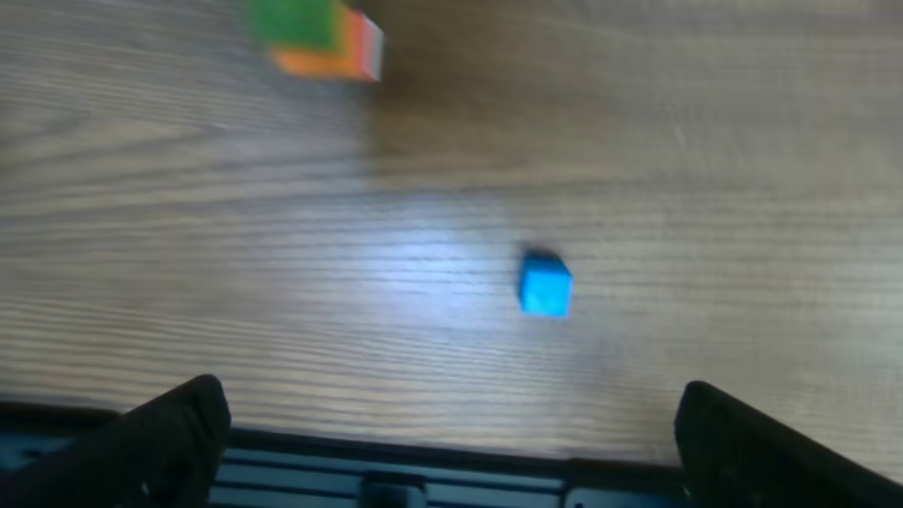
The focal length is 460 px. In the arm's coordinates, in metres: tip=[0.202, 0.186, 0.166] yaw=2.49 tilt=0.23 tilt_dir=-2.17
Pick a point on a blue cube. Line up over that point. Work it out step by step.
Blue cube: at (546, 280)
Going straight down, the gripper lands at: (458, 229)
Gap right in the picture ~ 0.050 m
Gap up in the picture ~ -0.023 m
Picture right, in the arm's axes = (cos(yaw), sin(yaw)) = (cos(2.49), sin(2.49)) = (-0.795, 0.606)
Picture up, in the arm's axes = (-sin(yaw), cos(yaw)) = (-0.606, -0.795)
Move = gap right * picture right + gap up * picture up = 0.050 * (-0.795, 0.606) + (-0.023) * (-0.606, -0.795) = (-0.026, 0.049) m
New position = tip + move = (0.202, 0.186) + (-0.026, 0.049) = (0.176, 0.235) m
Distance to move = sqrt((-0.026)**2 + 0.049**2) = 0.055 m
Lined up to begin with (within 0.02 m)? 0.055 >= 0.02, so no
